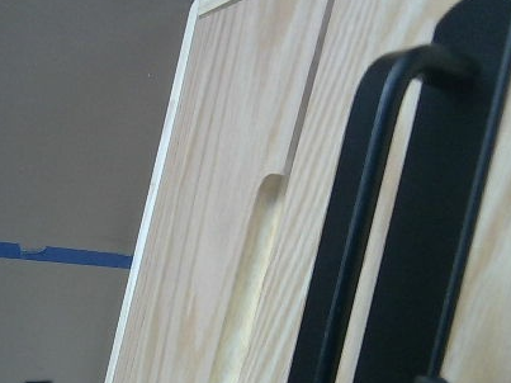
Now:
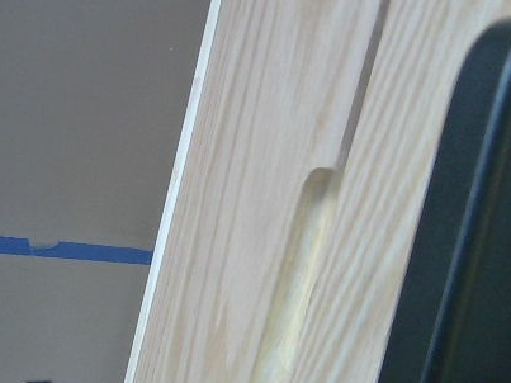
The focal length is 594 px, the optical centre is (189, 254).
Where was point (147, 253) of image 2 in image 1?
[126, 257]
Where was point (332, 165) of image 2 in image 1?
[281, 172]
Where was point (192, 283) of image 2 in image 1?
[166, 281]
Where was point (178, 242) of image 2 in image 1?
[154, 246]
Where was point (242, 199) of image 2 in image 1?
[209, 204]
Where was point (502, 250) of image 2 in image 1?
[397, 229]
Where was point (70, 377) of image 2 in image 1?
[56, 371]
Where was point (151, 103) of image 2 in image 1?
[130, 122]
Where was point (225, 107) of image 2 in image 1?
[195, 125]
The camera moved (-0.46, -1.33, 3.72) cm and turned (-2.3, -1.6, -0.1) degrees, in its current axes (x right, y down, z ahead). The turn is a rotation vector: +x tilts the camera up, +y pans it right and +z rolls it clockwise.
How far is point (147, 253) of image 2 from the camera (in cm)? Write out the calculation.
Match in image 1: (126, 257)
Lens distortion: small
With the camera's turn undone = (126, 257) rotated by (2.3, 1.6, 0.1) degrees = (143, 233)
Parallax in y = 233 - 253 = -20 px
Pixels from centre = 233 - 254 = -21 px
Depth = (focal length · move down - pixels from centre · move ahead) / parallax = (594 · (-1.33) - (-21) · 3.72) / (-20) = (-790.02 - (-78.12)) / (-20) = -711.9 / (-20) = 35.6 cm
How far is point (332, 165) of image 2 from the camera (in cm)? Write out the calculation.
Match in image 1: (281, 172)
Lens distortion: small
With the camera's turn undone = (281, 172) rotated by (2.3, 1.6, 0.1) degrees = (299, 147)
Parallax in x = 299 - 332 = -33 px
Pixels from centre = 299 - 189 = 110 px
Depth = (focal length · move right - pixels from centre · move ahead) / parallax = (594 · (-0.46) - 110 · 3.72) / (-33) = (-273.24 - 409.2) / (-33) = -682.44 / (-33) = 20.7 cm
